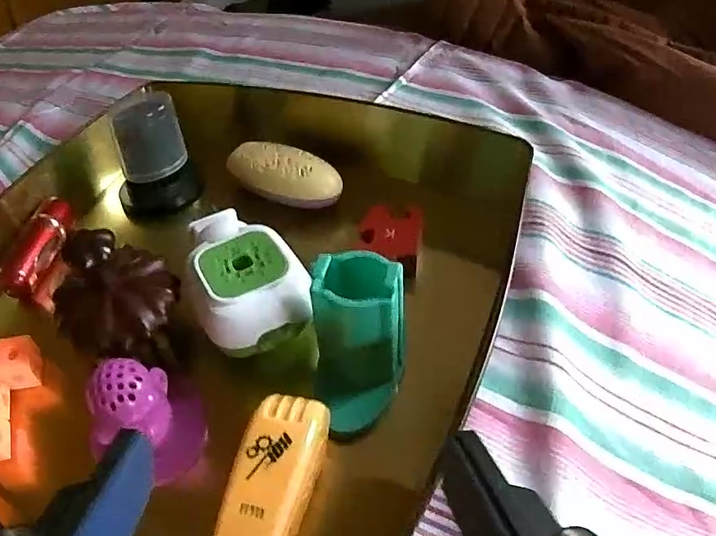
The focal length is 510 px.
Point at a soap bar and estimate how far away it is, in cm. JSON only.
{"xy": [285, 172], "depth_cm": 28.0}
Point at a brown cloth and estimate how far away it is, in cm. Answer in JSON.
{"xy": [671, 55], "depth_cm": 32.8}
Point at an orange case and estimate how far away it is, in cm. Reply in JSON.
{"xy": [273, 487], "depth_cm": 16.1}
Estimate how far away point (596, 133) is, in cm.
33.4
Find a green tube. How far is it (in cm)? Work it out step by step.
Location: (355, 331)
Edge pixels: (356, 250), (362, 435)
Span in the image = √((362 - 356)² + (435 - 250)²) = 185 px
Real span ≈ 7.4 cm
Depth = focal length × real span / span in the image = 510 × 7.4 / 185 = 20.4 cm
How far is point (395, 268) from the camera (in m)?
0.18
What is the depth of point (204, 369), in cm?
23.7
